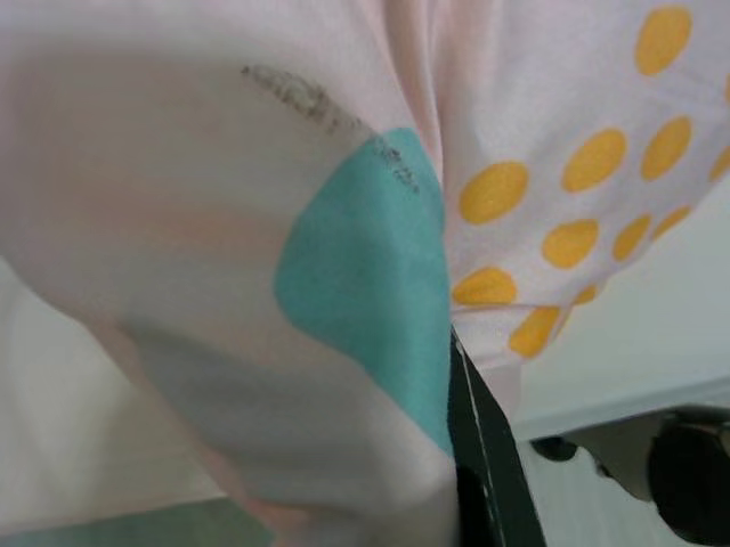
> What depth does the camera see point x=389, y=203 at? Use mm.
From the lens, point x=389, y=203 is about 64 mm away.
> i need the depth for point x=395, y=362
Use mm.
Point x=395, y=362 sits 62 mm from the camera.
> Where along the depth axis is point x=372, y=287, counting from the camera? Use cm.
The z-distance from the camera to point x=372, y=287 is 6.3 cm.
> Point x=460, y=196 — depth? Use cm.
The depth of point x=460, y=196 is 9.0 cm.
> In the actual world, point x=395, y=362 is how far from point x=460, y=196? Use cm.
From point x=395, y=362 to point x=460, y=196 it is 4.1 cm.
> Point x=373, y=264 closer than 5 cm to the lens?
No.
